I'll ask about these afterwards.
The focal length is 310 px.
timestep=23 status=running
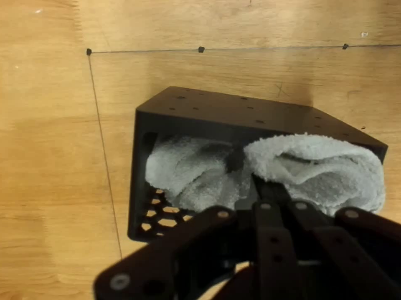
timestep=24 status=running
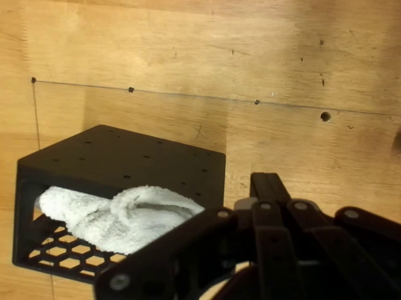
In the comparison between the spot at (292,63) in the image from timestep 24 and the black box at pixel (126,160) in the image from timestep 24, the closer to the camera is the black box at pixel (126,160) in the image from timestep 24.
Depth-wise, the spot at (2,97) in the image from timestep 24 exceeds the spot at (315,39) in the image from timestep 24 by 5 centimetres.
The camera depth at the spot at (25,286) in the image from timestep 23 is 36 centimetres.
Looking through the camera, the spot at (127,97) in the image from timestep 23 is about 29 centimetres away.
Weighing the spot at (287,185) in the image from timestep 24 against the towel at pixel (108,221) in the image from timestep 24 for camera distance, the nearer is the towel at pixel (108,221) in the image from timestep 24.
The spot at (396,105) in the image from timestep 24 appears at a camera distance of 29 centimetres.
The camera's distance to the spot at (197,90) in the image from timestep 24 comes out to 31 centimetres.
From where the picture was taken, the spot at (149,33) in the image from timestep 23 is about 27 centimetres away.
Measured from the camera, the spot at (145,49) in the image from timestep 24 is 30 centimetres away.
